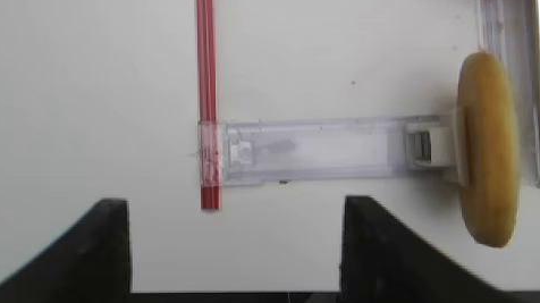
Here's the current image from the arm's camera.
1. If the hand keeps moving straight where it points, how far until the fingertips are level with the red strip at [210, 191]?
0.19 meters or so.
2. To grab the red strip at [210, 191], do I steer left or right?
Hmm, left.
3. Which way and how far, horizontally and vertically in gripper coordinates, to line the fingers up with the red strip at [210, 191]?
Move the gripper 0.01 meters to the left and 0.10 meters down.
